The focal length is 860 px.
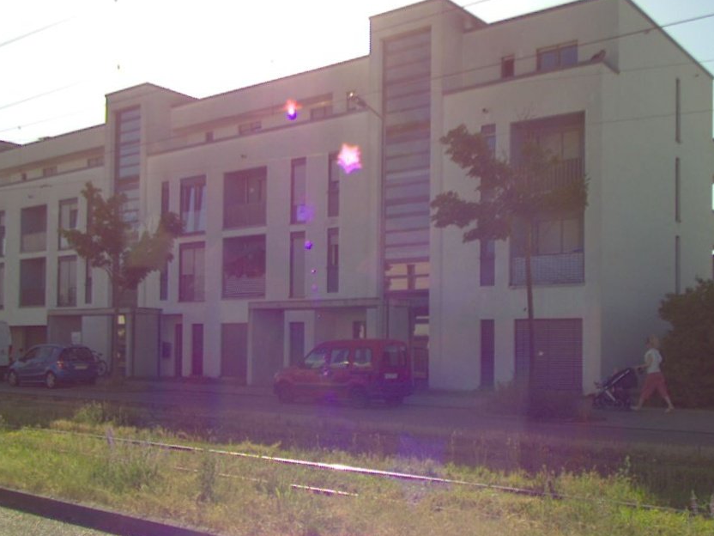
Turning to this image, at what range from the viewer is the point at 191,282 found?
120 ft

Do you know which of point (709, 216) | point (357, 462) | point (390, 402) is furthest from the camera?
point (709, 216)

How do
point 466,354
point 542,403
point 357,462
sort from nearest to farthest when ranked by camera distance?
point 357,462
point 542,403
point 466,354

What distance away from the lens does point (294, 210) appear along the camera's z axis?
33706 mm

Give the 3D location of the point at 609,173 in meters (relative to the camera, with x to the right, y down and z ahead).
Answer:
(7.69, -2.76, 26.80)

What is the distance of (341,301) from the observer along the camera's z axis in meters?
31.7

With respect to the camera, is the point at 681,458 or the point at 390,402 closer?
the point at 681,458

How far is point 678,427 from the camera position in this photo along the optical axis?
17.7 m

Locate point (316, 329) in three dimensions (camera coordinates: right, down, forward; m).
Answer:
(-1.56, 2.26, 32.51)

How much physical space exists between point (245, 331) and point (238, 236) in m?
6.30

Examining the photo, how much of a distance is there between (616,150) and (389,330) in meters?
8.86

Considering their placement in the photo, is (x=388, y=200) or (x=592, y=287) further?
(x=388, y=200)

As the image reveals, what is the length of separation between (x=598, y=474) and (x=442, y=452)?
8.80ft

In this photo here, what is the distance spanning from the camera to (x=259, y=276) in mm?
34330

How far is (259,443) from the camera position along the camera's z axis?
13.1 m

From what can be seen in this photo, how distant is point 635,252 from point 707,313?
5.05 metres

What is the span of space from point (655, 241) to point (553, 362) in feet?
21.3

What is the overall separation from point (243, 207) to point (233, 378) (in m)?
6.85

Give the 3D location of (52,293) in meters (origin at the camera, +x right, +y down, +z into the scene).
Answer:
(-15.48, 1.24, 42.83)

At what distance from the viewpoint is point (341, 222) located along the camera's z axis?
32.0m

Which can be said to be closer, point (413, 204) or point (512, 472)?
point (512, 472)

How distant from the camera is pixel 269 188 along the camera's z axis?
34280mm

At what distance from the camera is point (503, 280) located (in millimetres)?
27805
